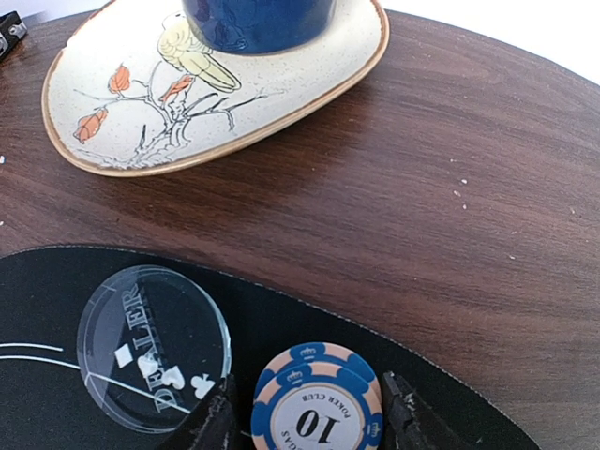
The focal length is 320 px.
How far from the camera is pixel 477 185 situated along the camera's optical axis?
131 millimetres

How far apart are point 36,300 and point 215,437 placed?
0.109 m

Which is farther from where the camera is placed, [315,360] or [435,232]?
[435,232]

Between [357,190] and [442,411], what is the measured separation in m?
0.092

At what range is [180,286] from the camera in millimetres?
105

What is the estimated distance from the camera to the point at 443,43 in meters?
0.175

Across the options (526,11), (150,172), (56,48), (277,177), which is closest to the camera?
(150,172)

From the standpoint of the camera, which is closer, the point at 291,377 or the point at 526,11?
the point at 291,377

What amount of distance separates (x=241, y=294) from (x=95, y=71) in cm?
16.3

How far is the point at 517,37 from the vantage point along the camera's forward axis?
0.178 metres

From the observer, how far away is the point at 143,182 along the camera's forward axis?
0.434 feet

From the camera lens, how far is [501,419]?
0.088m

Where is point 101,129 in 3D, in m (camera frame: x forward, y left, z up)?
(0.128, 0.099, 0.045)

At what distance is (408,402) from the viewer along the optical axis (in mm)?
71

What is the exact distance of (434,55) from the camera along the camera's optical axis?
168mm

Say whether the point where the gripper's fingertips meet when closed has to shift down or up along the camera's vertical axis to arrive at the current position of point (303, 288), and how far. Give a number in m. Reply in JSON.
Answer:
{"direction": "up", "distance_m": 0.031}

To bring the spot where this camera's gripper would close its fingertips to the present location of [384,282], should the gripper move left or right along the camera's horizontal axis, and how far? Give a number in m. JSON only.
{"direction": "right", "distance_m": 0.028}

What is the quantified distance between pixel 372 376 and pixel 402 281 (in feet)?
0.128

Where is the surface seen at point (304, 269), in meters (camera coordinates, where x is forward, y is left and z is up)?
(0.117, 0.000, -0.017)

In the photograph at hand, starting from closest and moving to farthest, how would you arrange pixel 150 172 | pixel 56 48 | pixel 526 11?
pixel 150 172
pixel 526 11
pixel 56 48

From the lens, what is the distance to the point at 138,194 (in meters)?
0.130

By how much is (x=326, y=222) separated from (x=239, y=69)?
90 millimetres

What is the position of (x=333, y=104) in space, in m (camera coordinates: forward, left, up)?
(0.149, -0.014, 0.058)

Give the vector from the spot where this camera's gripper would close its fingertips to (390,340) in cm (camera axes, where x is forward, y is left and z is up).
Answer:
(1.1, -2.8, 1.3)

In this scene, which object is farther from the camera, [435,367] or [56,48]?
[56,48]

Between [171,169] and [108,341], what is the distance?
0.067 m

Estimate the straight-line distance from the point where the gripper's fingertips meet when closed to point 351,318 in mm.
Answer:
30
